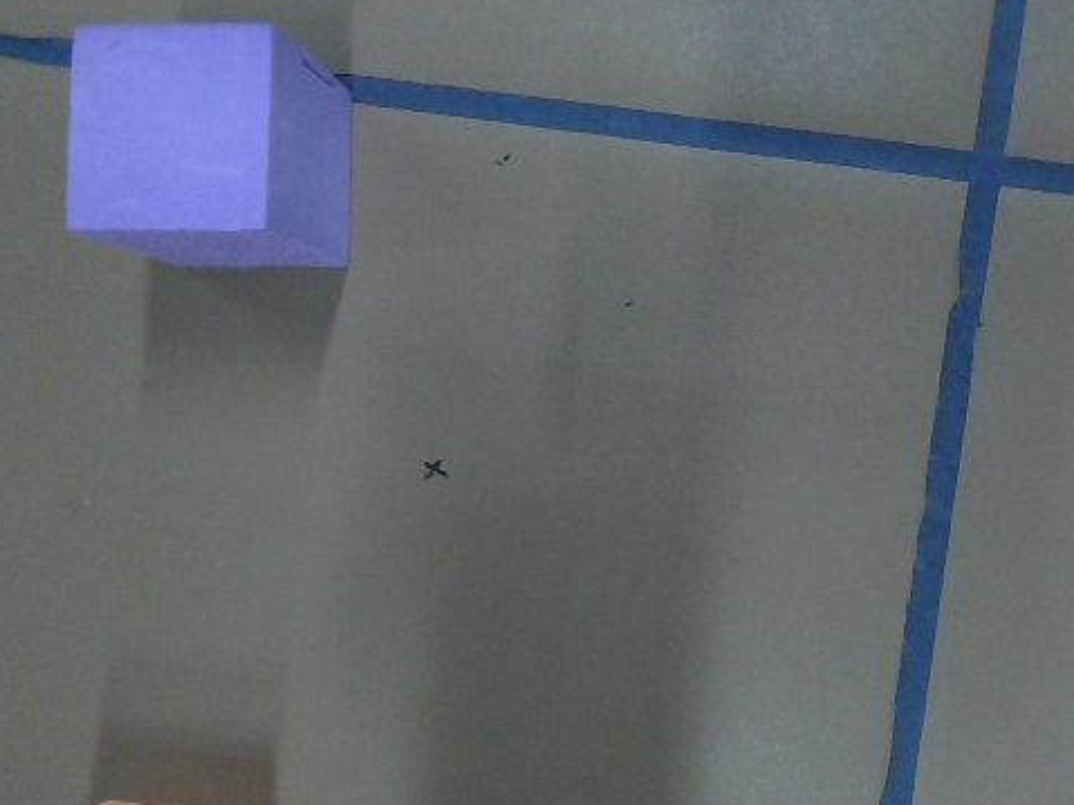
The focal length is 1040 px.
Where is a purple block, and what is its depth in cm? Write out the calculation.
Position in the image: (209, 133)
Opposite edges: (70, 144), (350, 144)
Apparent size = 350 − 70 = 280 px
Real size ≈ 8.1 cm
Distance from the camera = focal length × real size ÷ apparent size = 1040 × 8.1 ÷ 280 = 30.1 cm
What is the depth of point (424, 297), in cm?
34.6
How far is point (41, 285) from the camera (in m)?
0.354
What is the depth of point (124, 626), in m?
0.347
